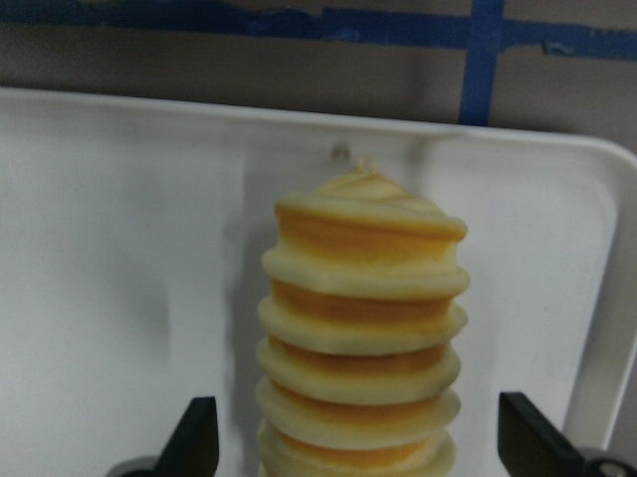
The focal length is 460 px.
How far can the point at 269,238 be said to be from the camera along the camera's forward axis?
0.17 metres

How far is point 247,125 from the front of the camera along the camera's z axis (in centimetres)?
15.4

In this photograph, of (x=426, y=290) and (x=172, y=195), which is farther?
(x=172, y=195)

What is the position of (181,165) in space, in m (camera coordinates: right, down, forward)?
(-0.048, -0.025, 0.160)

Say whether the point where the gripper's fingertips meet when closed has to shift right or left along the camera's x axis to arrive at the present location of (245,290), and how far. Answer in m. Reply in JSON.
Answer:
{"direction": "left", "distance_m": 0.040}

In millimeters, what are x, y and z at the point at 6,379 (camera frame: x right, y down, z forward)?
(-128, 57, 187)

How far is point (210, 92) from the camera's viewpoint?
0.509 ft

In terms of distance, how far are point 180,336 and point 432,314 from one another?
0.10m

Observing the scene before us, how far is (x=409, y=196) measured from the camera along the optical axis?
144 mm

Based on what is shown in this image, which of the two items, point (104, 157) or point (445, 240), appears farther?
point (104, 157)

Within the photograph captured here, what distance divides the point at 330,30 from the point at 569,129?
0.279ft

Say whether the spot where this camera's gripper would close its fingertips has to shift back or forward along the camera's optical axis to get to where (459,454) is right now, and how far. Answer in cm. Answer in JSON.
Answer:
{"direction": "forward", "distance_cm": 2.7}

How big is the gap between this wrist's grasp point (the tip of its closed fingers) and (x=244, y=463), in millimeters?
65

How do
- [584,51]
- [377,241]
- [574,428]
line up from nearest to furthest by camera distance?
[377,241], [584,51], [574,428]

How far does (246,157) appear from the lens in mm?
159

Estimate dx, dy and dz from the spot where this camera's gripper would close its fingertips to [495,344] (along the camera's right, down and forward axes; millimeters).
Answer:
(54, -18, 13)

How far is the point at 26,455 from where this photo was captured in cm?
19.7

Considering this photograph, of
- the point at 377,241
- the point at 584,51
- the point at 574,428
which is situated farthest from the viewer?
the point at 574,428

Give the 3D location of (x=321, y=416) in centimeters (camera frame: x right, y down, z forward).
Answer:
(0.0, 5.2, 13.4)

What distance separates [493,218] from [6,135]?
17.2cm

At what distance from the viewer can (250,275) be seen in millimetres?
170

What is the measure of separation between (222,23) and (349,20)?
1.61 inches

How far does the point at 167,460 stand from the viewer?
0.11m

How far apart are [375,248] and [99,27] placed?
11.6 cm

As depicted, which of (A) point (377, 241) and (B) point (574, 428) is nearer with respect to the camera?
(A) point (377, 241)

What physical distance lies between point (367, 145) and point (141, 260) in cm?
9.2

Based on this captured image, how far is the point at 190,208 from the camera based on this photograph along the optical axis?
0.16 m
